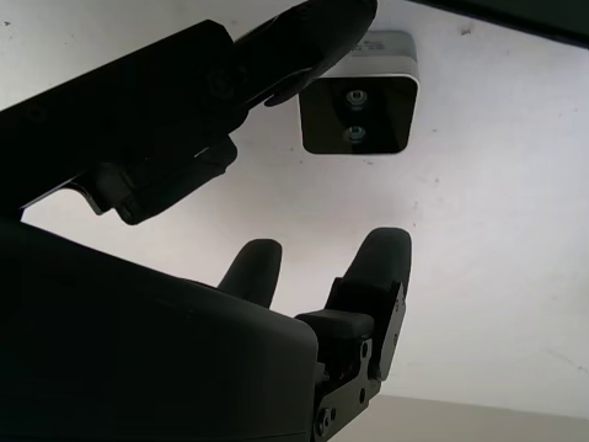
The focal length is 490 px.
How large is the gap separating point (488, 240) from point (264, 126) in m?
0.149

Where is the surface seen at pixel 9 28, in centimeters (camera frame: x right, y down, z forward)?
(-10.5, -7.1, 17.2)

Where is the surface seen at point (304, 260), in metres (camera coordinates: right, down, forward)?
(0.006, 0.025, 0.309)

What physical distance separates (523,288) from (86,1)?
0.303m

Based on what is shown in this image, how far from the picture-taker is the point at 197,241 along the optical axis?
0.301 meters

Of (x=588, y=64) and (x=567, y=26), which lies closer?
(x=567, y=26)

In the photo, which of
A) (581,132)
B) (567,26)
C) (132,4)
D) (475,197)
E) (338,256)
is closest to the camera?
(567,26)

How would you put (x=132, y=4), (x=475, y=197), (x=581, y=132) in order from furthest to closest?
(x=475, y=197) → (x=581, y=132) → (x=132, y=4)

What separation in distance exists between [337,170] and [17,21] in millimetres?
143

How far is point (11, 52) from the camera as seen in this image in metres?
0.181

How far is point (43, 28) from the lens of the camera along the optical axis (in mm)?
171

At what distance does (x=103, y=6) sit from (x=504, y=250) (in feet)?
0.791

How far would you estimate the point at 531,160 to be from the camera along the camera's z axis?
0.215 meters

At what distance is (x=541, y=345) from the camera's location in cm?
41.8

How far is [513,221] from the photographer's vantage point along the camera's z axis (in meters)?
0.257

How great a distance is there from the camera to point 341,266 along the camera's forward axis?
1.024 feet

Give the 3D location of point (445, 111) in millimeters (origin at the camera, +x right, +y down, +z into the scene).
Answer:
(60, -44, 192)

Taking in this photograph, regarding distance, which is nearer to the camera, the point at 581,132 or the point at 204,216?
the point at 581,132

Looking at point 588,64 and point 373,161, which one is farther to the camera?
point 373,161

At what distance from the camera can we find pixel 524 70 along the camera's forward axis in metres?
0.173

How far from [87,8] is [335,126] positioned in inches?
3.78

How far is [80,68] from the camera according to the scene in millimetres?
185

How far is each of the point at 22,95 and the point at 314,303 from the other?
9.49 inches
